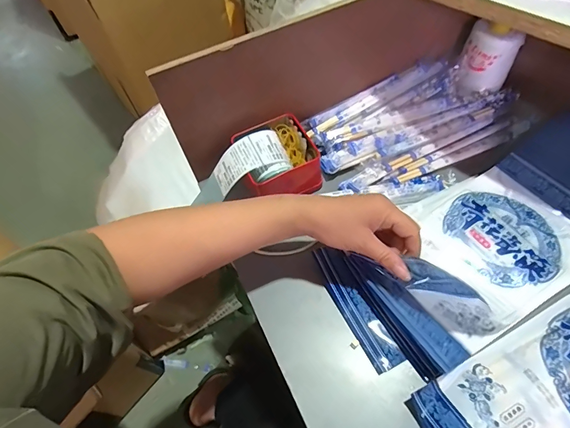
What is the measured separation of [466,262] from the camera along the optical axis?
1.344 ft

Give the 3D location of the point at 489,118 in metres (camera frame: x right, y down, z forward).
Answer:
(0.293, -0.137, 0.525)

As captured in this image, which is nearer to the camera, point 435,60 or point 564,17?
point 564,17

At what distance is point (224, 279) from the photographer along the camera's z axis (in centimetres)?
77.1

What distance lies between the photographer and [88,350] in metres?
0.280

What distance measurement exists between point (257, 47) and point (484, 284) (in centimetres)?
36.2

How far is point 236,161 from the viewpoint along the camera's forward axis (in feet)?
1.537

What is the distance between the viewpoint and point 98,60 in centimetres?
160.6

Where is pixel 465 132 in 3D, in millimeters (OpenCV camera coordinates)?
(253, -114, 513)

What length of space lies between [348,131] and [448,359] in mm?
313

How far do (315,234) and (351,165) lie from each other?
0.179 meters

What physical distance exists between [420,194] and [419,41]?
0.714ft

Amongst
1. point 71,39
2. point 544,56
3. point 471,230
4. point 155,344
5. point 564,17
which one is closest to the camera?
point 564,17

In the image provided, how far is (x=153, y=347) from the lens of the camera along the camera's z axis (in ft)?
2.945

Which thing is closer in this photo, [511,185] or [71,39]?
[511,185]

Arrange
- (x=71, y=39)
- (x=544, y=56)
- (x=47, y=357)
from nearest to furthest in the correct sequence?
(x=47, y=357)
(x=544, y=56)
(x=71, y=39)

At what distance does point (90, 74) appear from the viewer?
181.1cm

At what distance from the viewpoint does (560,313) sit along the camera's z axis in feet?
1.217

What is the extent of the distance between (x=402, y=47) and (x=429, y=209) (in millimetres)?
231

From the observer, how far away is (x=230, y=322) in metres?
0.978

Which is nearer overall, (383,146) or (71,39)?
(383,146)

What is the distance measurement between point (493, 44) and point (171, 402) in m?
0.970

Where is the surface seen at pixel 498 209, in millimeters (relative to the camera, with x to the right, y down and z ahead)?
(259, -5, 444)
